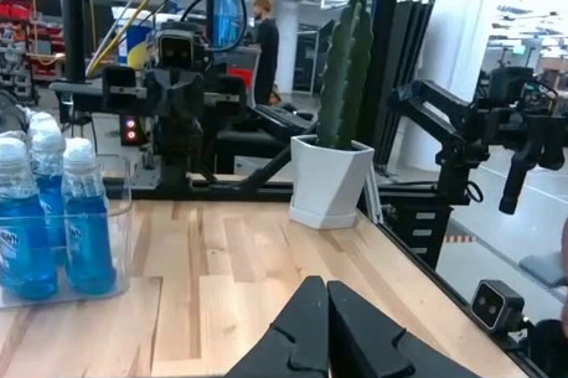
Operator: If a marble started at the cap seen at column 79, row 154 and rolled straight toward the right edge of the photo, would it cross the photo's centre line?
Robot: Yes
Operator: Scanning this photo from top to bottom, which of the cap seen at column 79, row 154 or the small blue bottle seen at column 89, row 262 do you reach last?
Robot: The small blue bottle
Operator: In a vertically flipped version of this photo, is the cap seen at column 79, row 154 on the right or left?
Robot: Left
